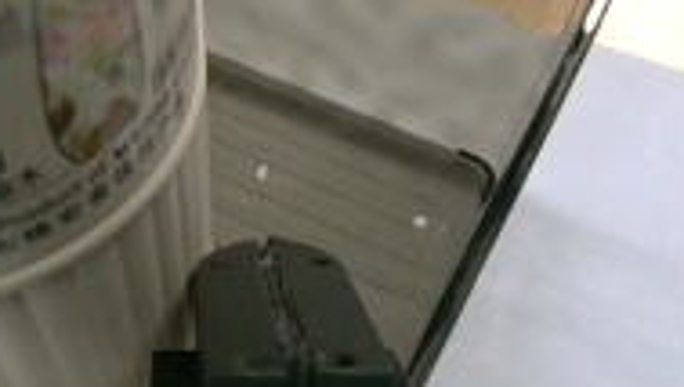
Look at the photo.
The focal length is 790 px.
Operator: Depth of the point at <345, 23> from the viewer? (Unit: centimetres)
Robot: 21.4 cm, roughly.
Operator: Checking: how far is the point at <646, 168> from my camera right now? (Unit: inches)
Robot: The depth is 9.3 in.
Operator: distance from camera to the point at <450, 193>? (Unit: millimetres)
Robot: About 220 mm from the camera.
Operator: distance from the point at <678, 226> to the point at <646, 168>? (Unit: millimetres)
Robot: Roughly 19 mm.
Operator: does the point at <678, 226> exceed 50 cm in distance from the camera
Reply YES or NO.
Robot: NO
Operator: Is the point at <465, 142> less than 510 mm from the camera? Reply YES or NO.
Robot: YES
